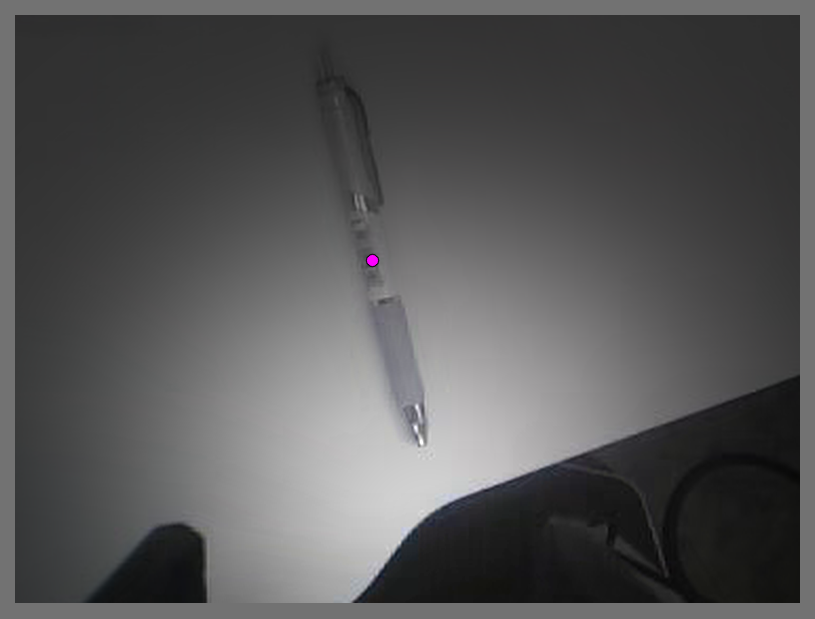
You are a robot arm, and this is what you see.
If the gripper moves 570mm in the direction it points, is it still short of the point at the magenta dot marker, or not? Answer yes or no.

No

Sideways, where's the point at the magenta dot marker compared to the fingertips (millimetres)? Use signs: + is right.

+3

